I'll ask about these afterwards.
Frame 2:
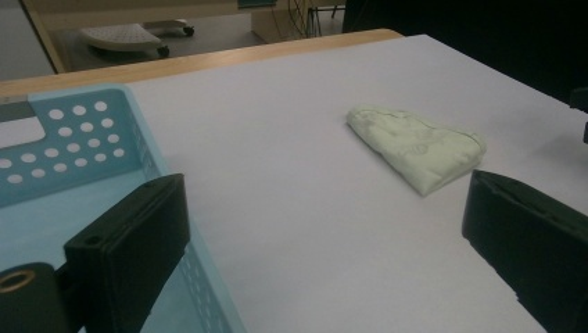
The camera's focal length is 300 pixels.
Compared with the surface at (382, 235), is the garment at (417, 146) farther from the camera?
Yes
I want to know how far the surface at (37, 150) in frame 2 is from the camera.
Approx. 231 millimetres
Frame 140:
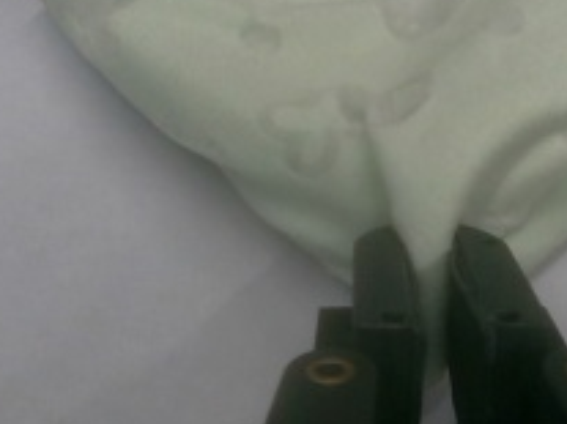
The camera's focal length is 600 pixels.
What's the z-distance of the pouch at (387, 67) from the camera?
Approx. 102 millimetres
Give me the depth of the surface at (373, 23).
Approx. 109 millimetres
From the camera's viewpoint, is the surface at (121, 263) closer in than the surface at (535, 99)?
No
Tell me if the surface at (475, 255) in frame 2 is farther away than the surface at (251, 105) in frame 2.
No
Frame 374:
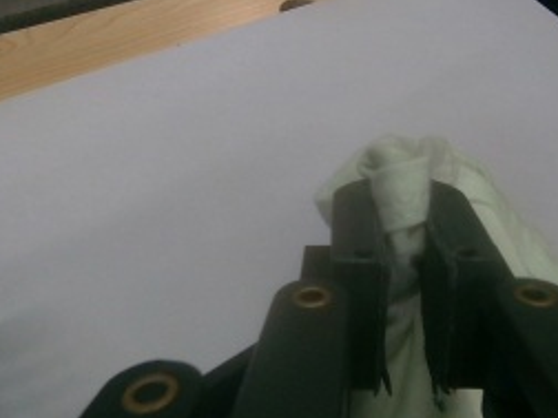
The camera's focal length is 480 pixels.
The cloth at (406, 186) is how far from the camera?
Approx. 98 millimetres
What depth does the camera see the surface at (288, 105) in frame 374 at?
Approx. 390 millimetres
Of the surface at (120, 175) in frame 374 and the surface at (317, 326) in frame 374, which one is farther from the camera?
The surface at (120, 175) in frame 374
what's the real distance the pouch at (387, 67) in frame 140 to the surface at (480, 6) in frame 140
Approx. 20 millimetres
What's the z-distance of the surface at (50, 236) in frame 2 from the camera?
Approx. 225 millimetres
